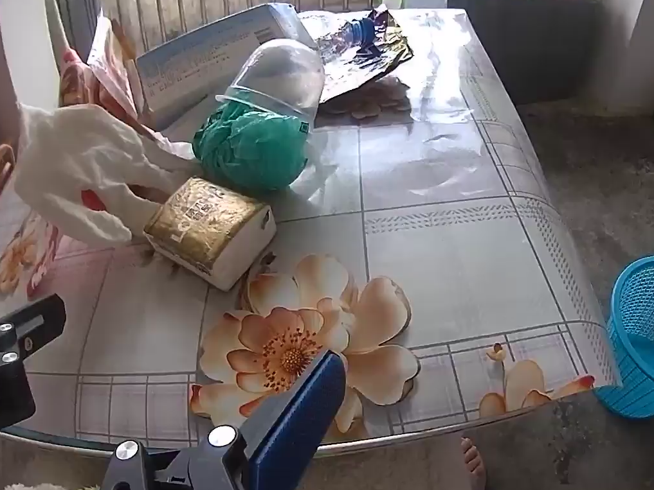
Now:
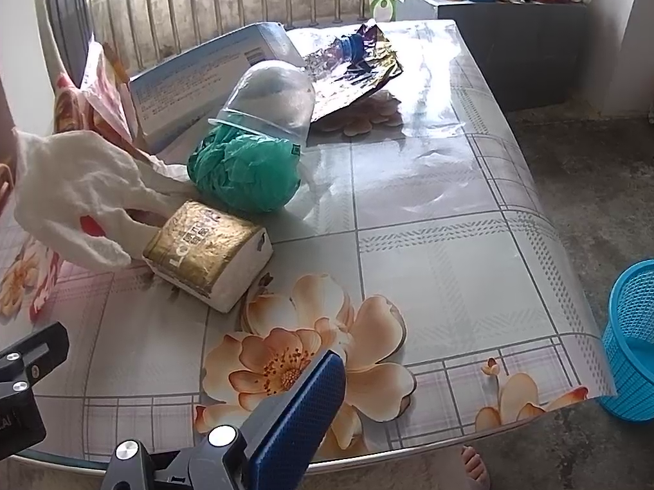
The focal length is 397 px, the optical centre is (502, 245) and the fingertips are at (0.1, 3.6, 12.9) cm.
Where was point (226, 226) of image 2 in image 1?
[230, 202]
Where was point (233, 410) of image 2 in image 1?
[230, 391]
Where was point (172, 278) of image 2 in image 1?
[173, 254]
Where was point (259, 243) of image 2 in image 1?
[263, 221]
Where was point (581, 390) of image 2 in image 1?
[588, 379]
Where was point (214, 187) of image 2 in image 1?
[219, 164]
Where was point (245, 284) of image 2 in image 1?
[247, 262]
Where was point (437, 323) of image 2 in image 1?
[443, 305]
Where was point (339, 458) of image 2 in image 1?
[339, 442]
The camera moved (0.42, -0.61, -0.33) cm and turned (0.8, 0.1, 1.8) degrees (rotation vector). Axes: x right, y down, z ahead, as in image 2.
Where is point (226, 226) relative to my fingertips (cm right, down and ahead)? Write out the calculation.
Same point in image 1: (230, 202)
Lens distortion: too large to triangulate
Estimated depth ≈ 19.6 cm
Right of the camera ≈ -16.6 cm
Down from the camera ≈ -1.1 cm
Offset = (right, down, depth) - fingertips = (-16.6, -1.1, 19.6) - (0.1, 3.6, 12.9) = (-16.7, -4.7, 6.7) cm
Between the fingers? no
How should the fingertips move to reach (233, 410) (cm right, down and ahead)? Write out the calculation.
Same point in image 1: (230, 391)
Lens distortion: too large to triangulate
Estimated depth ≈ 15.3 cm
Right of the camera ≈ -13.6 cm
Down from the camera ≈ 8.4 cm
Offset = (right, down, depth) - fingertips = (-13.6, 8.4, 15.3) - (0.1, 3.6, 12.9) = (-13.7, 4.8, 2.4) cm
Between the fingers? no
